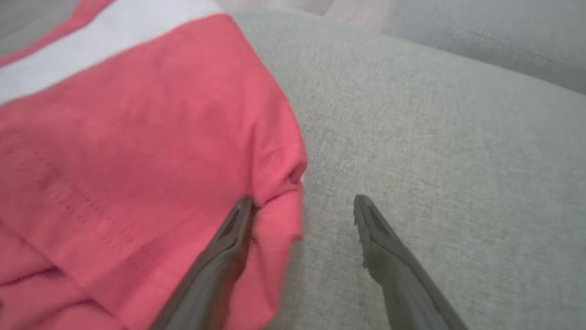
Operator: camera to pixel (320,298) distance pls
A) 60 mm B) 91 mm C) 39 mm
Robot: B
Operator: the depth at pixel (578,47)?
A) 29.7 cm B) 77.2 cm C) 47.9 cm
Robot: A
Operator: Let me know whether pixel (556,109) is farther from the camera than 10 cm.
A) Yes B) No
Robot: A
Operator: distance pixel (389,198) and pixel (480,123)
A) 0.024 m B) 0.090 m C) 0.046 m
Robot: B
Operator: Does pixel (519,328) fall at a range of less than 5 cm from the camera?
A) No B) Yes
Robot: A
